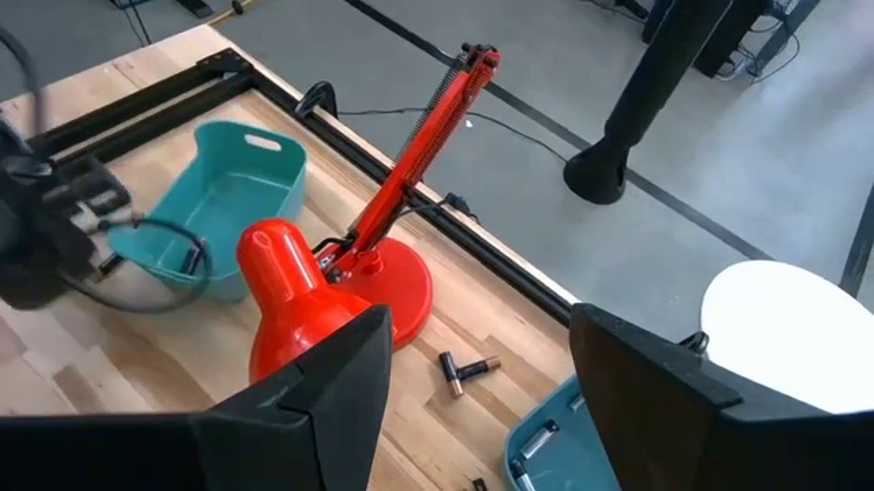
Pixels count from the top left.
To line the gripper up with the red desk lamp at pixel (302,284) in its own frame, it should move 4.7 in left and 3.6 in down.
